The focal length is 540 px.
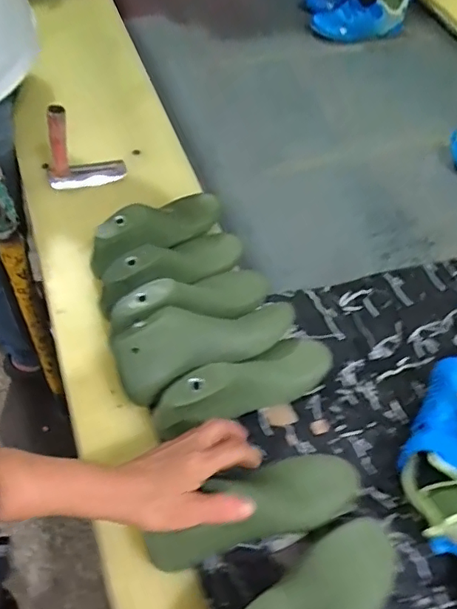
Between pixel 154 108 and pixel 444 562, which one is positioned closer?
pixel 444 562

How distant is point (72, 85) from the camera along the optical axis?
2.928 ft

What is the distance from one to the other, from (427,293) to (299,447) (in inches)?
11.89

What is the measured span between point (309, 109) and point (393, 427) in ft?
1.981

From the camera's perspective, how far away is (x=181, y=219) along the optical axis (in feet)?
2.385

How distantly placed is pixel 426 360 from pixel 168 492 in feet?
1.348

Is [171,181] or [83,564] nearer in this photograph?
[171,181]

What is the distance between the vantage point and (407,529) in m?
0.542

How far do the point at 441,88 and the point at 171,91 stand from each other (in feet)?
1.801

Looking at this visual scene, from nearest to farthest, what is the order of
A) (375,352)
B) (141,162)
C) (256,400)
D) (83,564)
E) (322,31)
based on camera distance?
(256,400) < (375,352) < (141,162) < (83,564) < (322,31)

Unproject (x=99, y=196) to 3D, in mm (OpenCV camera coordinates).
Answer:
(-206, -171, 860)

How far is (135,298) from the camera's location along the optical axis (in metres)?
0.578

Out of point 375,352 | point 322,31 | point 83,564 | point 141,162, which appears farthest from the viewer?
point 322,31

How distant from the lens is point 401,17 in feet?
4.158

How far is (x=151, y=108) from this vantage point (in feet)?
3.080

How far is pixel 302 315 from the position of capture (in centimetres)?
69.2

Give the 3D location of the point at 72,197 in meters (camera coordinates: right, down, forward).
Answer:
(-0.246, -0.167, 0.848)

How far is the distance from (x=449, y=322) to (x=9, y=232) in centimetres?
65.2

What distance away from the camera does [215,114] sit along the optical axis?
0.921 metres

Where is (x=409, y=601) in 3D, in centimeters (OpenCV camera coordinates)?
(17.1, 28.1, 49.9)

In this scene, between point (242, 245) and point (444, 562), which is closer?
point (444, 562)

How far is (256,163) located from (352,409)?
46.4 cm

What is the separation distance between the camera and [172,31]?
1045 millimetres
